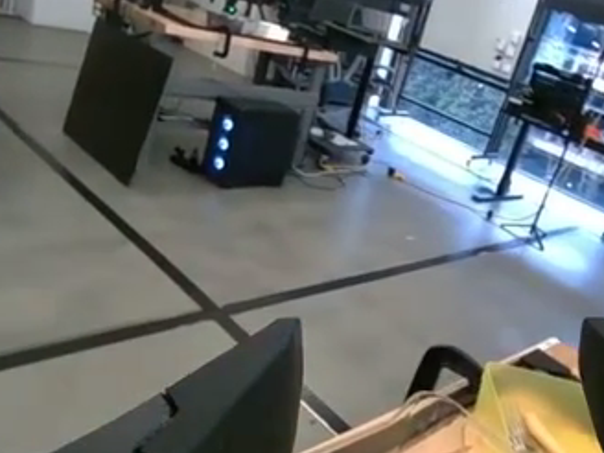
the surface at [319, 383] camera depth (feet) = 7.0
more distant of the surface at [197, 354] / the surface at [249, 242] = surface at [249, 242]
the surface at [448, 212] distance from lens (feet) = 13.9
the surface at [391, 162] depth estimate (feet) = 16.3
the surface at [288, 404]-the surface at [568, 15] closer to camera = surface at [288, 404]
